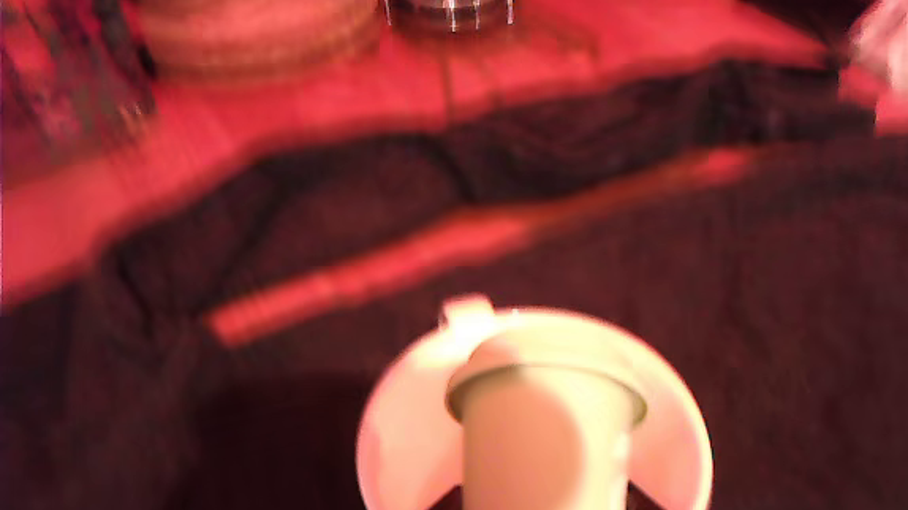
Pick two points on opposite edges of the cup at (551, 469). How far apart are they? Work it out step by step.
True size ≈ 2.6 cm
Endpoints: (464, 460), (627, 477)
Size in the image = √((627 - 464)² + (477 - 460)²) = 164 px
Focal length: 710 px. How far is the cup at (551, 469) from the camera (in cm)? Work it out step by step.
Depth = focal length · true size / size in the image = 710 · 2.6 / 164 = 11.3 cm
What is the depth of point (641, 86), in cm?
38.9
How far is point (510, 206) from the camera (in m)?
0.346
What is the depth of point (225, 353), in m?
0.271
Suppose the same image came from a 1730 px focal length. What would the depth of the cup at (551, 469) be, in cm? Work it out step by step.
Depth = focal length · true size / size in the image = 1730 · 2.6 / 164 = 27.4 cm
